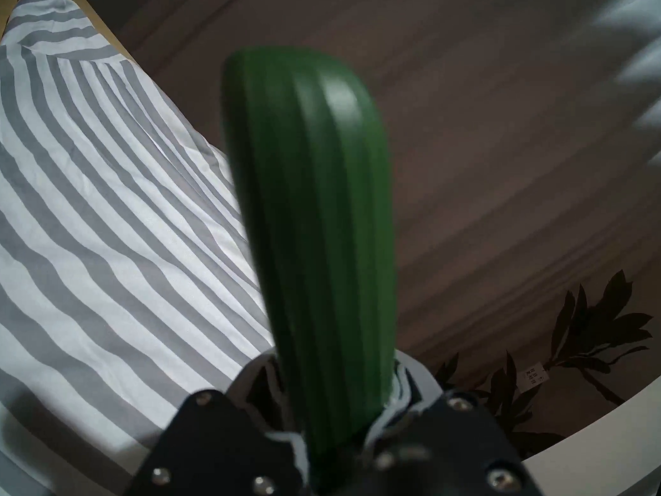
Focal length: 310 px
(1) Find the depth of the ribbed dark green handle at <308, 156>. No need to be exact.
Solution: approximately 6 cm
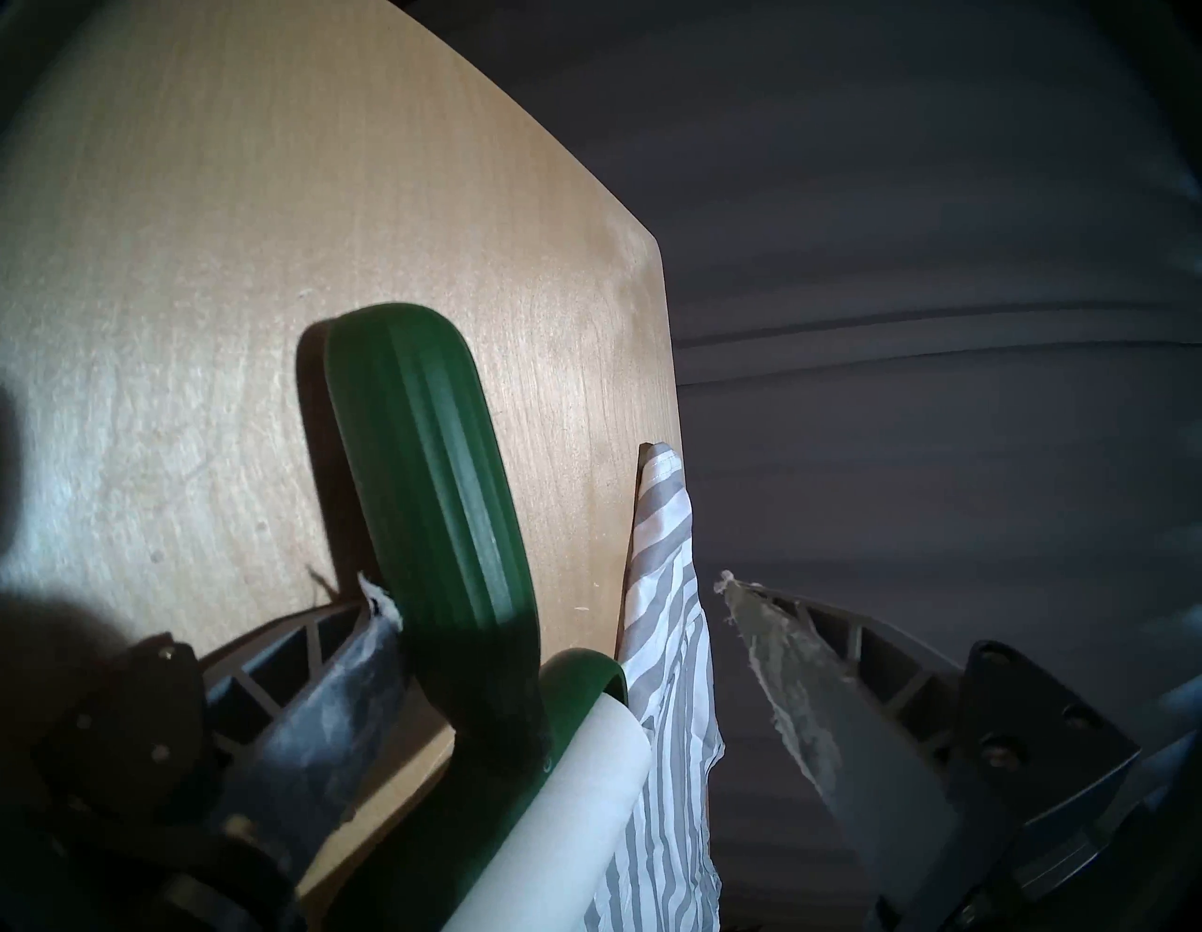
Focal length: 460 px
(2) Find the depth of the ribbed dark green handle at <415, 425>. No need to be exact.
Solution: approximately 8 cm
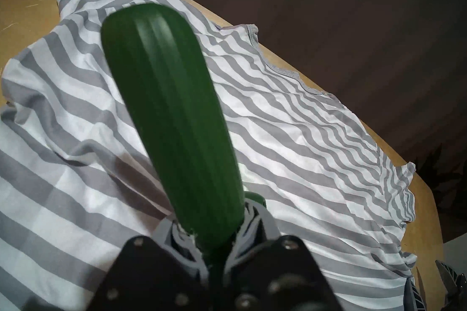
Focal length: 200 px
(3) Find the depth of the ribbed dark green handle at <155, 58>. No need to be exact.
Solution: approximately 6 cm
